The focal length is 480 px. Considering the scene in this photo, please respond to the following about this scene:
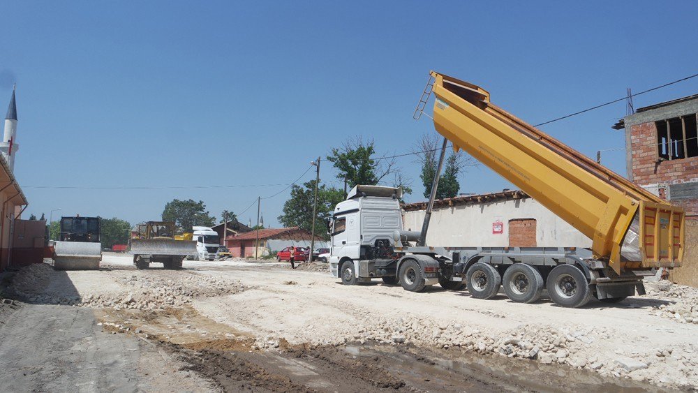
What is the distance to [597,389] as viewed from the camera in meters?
5.76

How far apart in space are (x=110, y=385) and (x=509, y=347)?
17.9 feet

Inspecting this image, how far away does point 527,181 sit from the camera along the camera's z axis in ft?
38.6

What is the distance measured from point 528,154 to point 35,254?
23.3 m

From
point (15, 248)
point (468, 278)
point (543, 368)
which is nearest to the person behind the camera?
point (543, 368)

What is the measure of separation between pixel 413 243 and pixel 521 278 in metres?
5.84

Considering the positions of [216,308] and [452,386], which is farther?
[216,308]

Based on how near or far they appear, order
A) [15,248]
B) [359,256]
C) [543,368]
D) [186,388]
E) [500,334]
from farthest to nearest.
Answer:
[15,248], [359,256], [500,334], [543,368], [186,388]

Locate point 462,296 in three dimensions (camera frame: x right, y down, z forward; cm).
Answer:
(313, 276, 1330)

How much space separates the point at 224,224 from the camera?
76875 millimetres

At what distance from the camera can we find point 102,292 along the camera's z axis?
13.5 metres

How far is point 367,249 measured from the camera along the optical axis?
16.9 meters

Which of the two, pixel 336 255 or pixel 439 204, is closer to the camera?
pixel 336 255

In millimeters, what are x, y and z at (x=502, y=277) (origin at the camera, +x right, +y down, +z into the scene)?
(3857, 2029, 12062)

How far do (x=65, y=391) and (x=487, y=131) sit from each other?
10560 millimetres

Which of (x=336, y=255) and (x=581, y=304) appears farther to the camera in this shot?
(x=336, y=255)

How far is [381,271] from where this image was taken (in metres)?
16.3

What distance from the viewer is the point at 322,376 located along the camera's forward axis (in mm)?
6082

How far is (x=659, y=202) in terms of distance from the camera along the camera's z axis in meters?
10.1

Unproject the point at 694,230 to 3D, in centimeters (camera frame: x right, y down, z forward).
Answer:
(1178, 116, 1639)

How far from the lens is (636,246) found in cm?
1001

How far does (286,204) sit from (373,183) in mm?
31584

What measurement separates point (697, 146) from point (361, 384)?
18.1 metres
